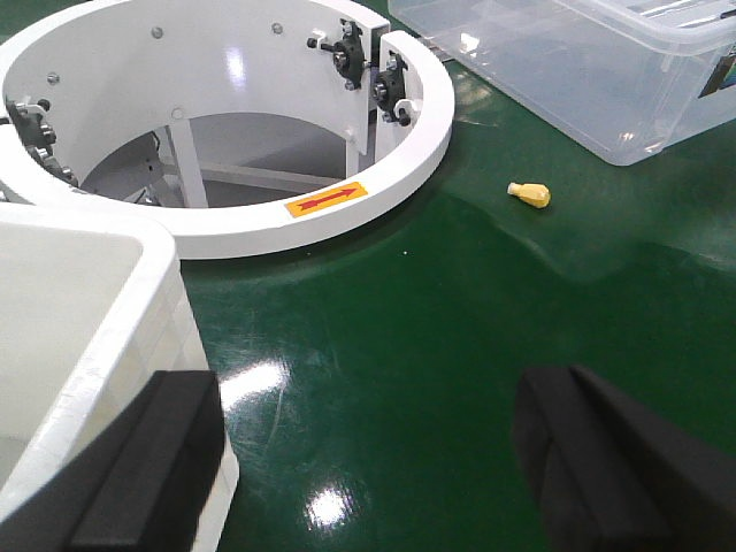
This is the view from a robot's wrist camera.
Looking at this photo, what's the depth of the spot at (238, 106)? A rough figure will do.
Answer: Maybe 100 centimeters.
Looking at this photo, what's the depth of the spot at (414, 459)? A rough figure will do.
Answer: Maybe 42 centimeters.
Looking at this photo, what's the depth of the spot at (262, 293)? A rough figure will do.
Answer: Maybe 52 centimeters.
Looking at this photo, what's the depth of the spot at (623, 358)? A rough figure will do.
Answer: Maybe 48 centimeters.
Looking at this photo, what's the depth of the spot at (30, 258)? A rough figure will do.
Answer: Maybe 27 centimeters.
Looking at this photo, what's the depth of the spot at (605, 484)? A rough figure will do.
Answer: Maybe 9 centimeters.
